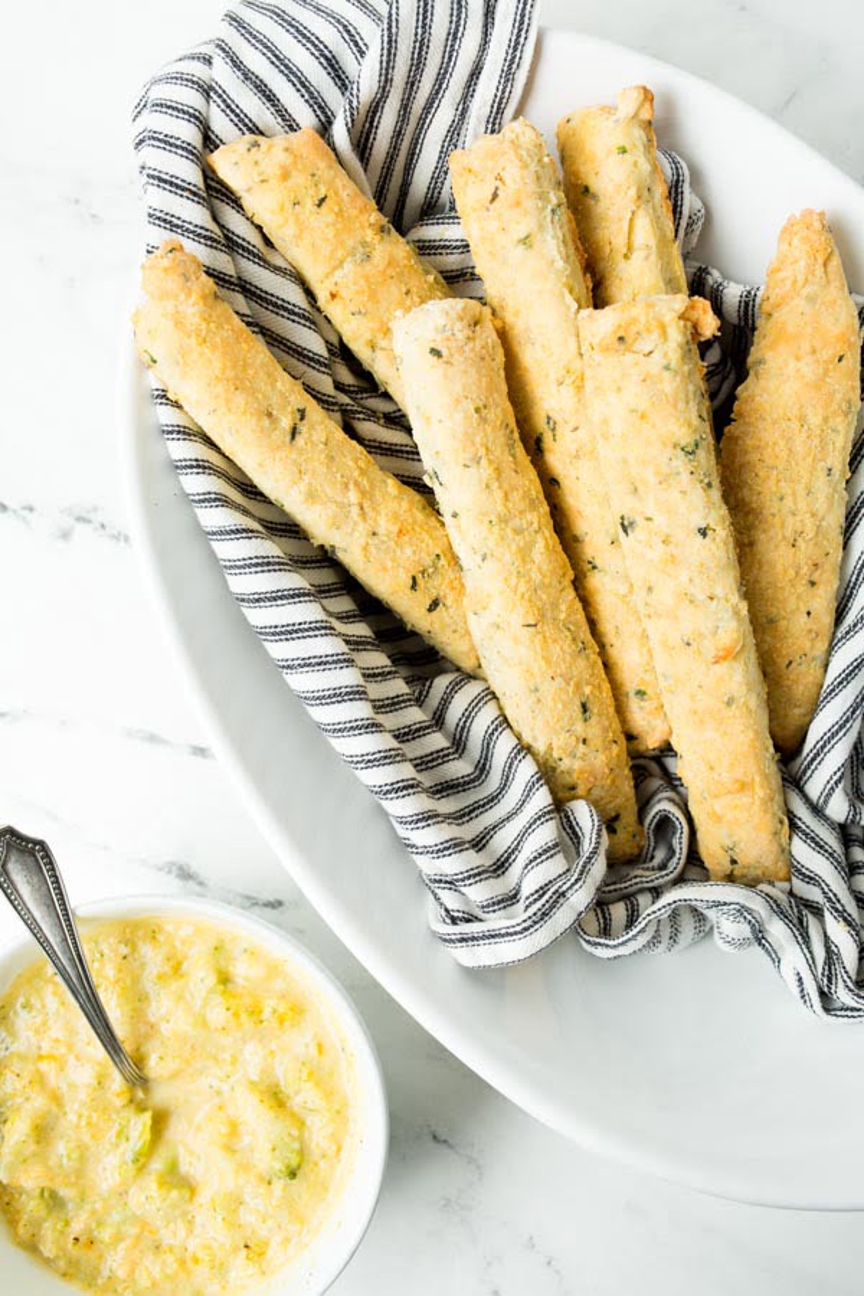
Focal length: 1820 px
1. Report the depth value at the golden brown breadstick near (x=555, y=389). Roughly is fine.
507 mm.
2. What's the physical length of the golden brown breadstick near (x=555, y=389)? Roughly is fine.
175 mm.
